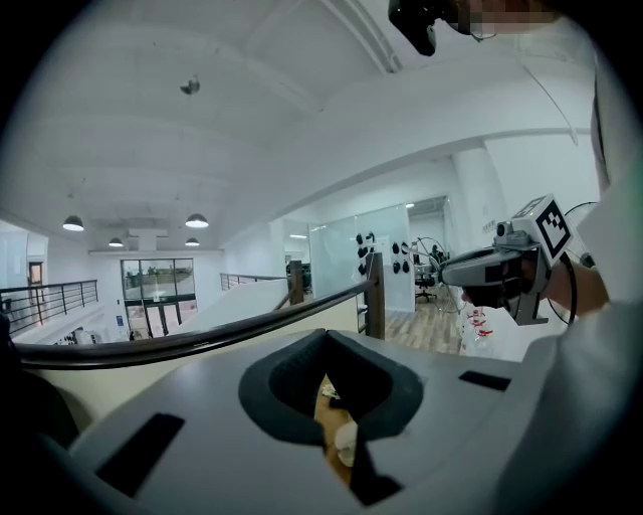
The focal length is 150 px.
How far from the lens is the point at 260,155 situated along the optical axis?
2.827 m

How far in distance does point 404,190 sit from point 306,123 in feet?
7.775

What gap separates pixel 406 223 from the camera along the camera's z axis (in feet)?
9.914

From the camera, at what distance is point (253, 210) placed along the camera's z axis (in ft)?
10.584

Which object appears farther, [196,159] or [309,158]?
[196,159]

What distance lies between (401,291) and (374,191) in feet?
7.885

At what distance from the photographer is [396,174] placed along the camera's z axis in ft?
9.802

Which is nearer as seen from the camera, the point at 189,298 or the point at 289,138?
the point at 289,138

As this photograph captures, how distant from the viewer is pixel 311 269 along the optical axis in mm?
4299

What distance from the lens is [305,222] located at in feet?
13.813

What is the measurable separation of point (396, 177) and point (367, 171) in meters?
2.088

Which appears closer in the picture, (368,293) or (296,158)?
(368,293)

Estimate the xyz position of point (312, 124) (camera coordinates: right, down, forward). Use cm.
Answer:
(-17.0, -206.1, 193.1)

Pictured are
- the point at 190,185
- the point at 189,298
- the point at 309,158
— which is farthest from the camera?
the point at 189,298

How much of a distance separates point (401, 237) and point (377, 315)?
2203 millimetres

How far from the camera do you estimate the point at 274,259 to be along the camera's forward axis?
333.1cm

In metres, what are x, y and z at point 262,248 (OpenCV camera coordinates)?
(-1.510, -0.167, 3.592)

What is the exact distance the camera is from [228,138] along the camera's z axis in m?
2.133

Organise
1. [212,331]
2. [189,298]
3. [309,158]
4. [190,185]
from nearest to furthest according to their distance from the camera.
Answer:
1. [212,331]
2. [309,158]
3. [190,185]
4. [189,298]

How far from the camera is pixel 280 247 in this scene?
11.328 feet

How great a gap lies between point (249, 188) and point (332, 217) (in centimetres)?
232.8

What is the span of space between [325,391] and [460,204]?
346.6 centimetres

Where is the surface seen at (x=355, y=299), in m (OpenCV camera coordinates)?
(0.218, 0.303, 1.020)
